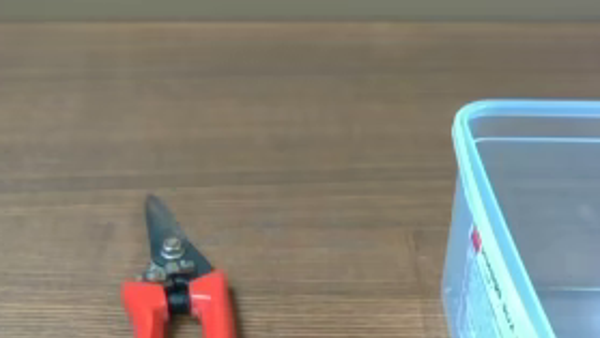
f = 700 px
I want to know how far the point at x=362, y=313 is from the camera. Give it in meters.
0.339 m

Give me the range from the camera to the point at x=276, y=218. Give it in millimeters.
397 mm

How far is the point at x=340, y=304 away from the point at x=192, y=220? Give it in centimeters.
10.1 cm

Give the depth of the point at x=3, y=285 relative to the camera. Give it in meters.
0.340 m

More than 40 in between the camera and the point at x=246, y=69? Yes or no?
no

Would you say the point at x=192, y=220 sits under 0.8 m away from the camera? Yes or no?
yes

